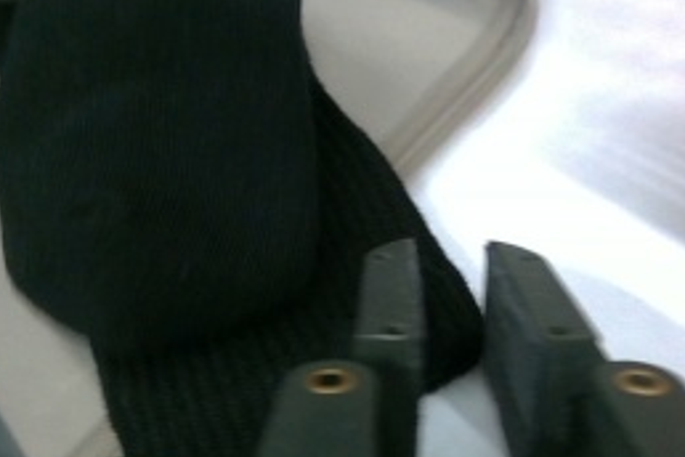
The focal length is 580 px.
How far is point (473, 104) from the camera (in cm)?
14.4
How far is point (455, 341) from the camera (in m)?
0.095
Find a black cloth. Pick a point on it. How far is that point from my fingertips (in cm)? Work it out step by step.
Where the fingertips would meet: pixel (444, 286), depth ≈ 11.2 cm
Black cloth: pixel (200, 192), depth ≈ 11.2 cm
Forward = object depth - fingertip depth = 11.2 - 11.2 = 0.0 cm
Right of the fingertips ≈ -4.7 cm
Down from the fingertips ≈ -1.8 cm
Distance = √(forward² + right² + down²) = √(0.0² + (-4.7)² + (-1.8)²) = 5.0 cm
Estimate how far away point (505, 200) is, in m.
0.130
